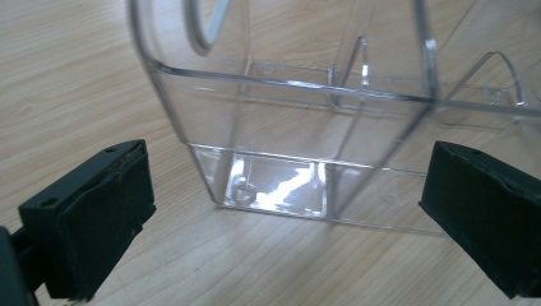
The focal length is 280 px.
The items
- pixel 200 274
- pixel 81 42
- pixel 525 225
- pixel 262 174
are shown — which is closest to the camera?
pixel 525 225

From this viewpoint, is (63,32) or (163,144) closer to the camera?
(163,144)

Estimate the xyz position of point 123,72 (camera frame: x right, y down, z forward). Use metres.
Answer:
(-0.132, -0.073, 0.247)

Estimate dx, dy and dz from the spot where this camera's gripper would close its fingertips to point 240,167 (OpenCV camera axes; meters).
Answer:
(-0.032, 0.009, 0.091)

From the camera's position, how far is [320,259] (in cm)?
17.1

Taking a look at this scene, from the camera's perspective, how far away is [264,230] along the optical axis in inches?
7.07

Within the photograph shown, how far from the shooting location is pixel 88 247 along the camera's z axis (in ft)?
0.205

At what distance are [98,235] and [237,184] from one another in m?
0.131

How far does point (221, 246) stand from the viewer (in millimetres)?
174

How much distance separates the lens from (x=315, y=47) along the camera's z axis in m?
0.271

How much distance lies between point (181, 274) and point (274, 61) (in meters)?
0.194

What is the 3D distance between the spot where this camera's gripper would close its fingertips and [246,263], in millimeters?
91

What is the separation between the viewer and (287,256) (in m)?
0.172

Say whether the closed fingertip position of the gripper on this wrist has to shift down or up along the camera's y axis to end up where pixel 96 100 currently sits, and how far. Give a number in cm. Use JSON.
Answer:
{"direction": "up", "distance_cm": 4.6}

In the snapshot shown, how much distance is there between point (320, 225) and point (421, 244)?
66 millimetres

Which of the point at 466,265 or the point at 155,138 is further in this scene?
the point at 155,138

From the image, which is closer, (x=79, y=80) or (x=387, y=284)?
(x=387, y=284)

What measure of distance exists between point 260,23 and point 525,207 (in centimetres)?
27.8

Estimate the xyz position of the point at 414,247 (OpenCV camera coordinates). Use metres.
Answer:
(0.092, 0.061, 0.177)

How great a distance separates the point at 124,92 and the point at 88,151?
0.059 metres

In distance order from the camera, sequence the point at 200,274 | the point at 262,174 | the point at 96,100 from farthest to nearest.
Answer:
the point at 96,100 → the point at 262,174 → the point at 200,274

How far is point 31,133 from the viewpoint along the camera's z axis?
0.693 feet

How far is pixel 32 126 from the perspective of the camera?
214 mm

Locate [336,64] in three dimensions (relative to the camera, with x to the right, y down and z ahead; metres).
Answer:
(0.062, -0.084, 0.261)

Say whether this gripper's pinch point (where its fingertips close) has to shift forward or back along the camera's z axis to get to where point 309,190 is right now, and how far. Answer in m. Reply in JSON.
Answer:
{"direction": "forward", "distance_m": 0.083}

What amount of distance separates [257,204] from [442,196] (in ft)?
0.397

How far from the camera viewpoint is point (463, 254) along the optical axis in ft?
0.575
